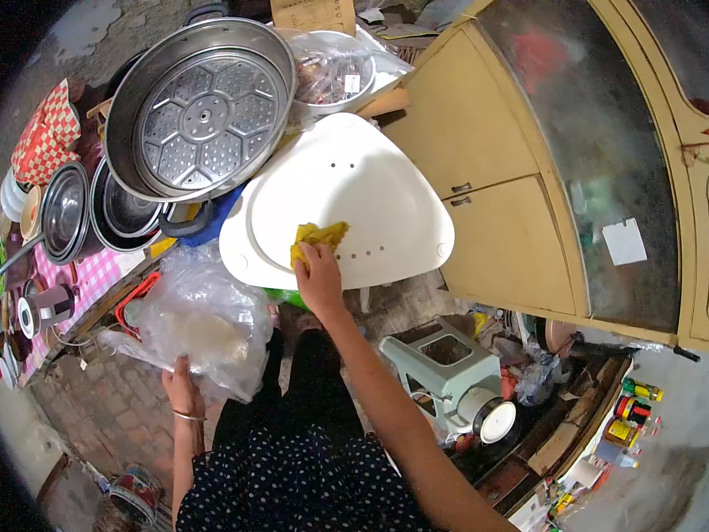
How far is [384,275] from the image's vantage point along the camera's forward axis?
567mm

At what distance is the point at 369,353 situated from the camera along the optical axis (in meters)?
0.364

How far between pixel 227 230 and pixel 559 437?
132.3 centimetres

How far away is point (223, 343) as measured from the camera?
1.432 ft

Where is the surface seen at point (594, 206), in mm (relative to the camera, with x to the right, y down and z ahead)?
(537, -146, 428)

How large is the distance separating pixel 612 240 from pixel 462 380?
0.699m

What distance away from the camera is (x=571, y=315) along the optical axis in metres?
0.599

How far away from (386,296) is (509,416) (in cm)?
73.5

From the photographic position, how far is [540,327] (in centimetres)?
95.7

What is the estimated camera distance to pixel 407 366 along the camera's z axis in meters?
1.059

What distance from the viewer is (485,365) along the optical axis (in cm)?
89.5

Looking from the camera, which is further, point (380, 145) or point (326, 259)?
point (380, 145)

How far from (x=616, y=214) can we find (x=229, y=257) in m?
0.802

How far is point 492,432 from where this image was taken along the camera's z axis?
73.7cm

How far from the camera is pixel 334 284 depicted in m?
0.442

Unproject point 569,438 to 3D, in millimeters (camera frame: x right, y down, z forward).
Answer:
(845, 697, 667)

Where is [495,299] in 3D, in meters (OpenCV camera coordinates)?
(0.565, 0.133, 0.990)

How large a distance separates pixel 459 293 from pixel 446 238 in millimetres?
733

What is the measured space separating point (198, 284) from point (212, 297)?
0.042 metres
